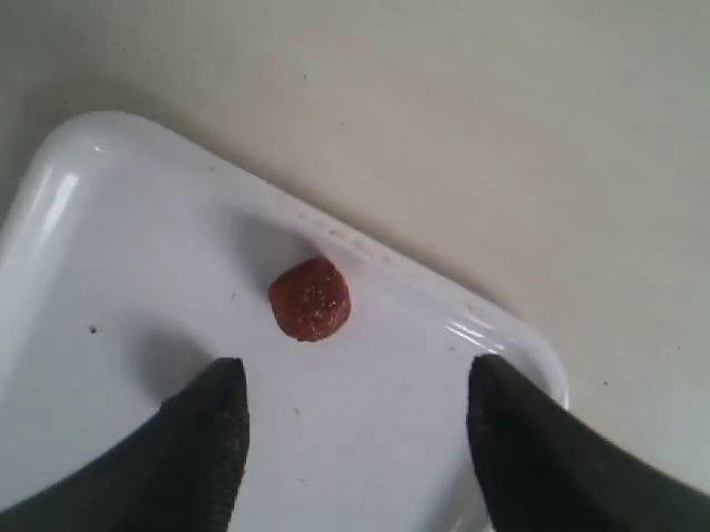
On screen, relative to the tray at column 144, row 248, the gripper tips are lower.
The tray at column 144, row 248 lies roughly 4.2 in from the fingertips.
